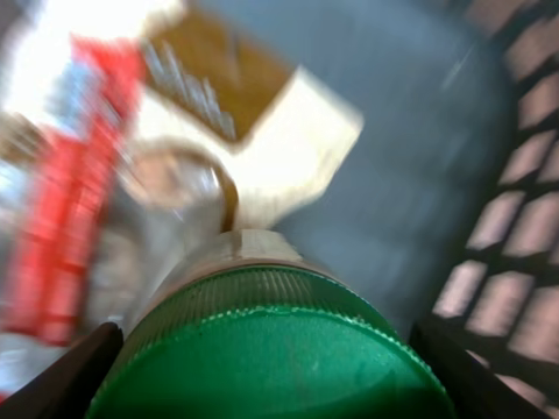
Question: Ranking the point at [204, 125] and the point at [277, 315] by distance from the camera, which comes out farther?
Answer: Of the point at [204, 125] and the point at [277, 315], the more remote from the camera is the point at [204, 125].

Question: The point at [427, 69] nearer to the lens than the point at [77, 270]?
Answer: No

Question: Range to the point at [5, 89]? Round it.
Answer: The point at [5, 89] is at a depth of 16 centimetres.

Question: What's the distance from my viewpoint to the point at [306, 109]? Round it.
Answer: The estimated depth of the point at [306, 109] from the camera is 19 centimetres.

